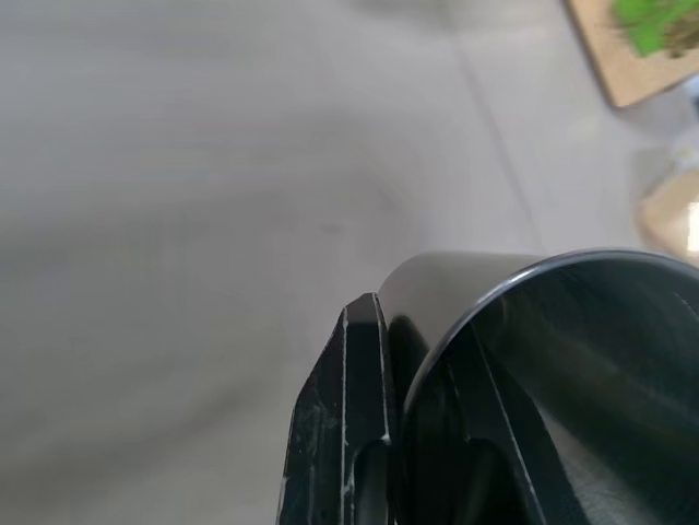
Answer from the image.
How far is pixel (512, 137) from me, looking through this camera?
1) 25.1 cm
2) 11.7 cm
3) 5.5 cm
1

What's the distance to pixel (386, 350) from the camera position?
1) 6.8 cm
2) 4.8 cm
1

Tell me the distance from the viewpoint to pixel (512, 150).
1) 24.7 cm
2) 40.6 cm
1

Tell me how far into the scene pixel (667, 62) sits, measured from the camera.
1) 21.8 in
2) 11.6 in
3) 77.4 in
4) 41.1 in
2

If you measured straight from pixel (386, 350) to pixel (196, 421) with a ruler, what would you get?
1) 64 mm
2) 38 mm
1

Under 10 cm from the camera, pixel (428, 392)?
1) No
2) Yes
2

